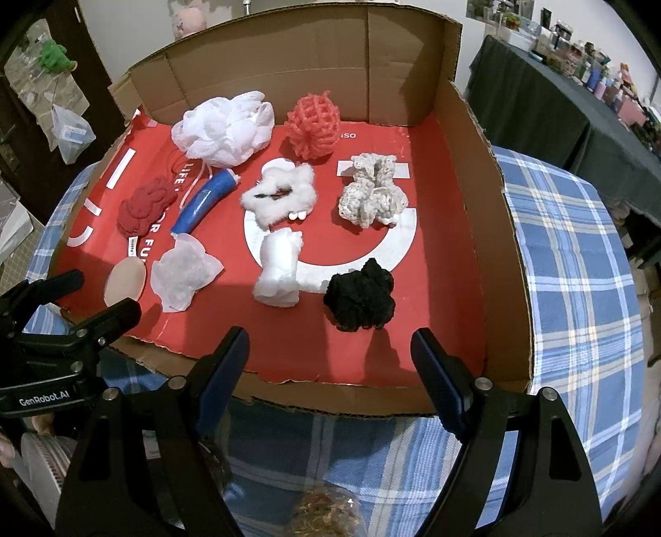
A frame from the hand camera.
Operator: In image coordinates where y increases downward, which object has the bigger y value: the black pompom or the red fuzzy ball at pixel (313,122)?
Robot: The black pompom.
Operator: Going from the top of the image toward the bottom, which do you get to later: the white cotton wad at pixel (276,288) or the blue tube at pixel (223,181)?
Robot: The white cotton wad.
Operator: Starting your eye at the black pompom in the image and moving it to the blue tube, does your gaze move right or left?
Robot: Left.
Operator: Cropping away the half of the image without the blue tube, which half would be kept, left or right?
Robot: Left.
